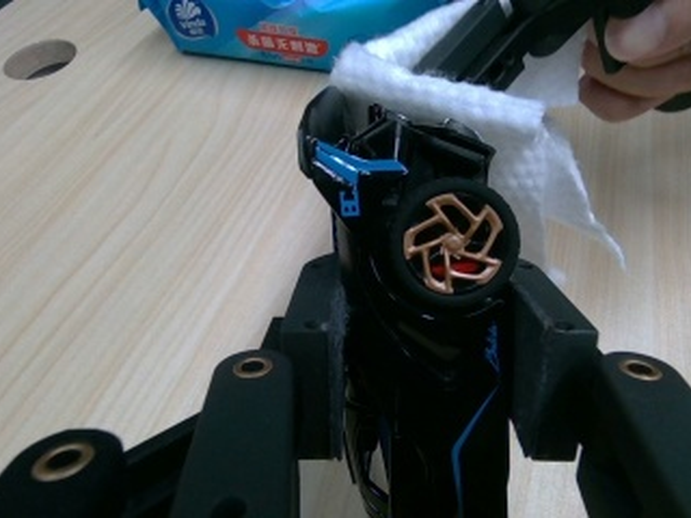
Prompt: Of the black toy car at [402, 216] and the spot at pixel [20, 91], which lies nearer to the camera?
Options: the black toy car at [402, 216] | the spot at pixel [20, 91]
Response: the black toy car at [402, 216]

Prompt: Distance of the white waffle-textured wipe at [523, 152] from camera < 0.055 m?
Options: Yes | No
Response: No

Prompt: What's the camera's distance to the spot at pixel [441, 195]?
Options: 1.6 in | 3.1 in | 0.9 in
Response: 3.1 in

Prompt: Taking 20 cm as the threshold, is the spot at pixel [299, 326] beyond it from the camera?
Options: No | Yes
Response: No

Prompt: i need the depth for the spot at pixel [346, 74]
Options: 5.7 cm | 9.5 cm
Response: 9.5 cm

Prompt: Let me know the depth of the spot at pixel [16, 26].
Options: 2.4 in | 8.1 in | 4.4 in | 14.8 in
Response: 14.8 in

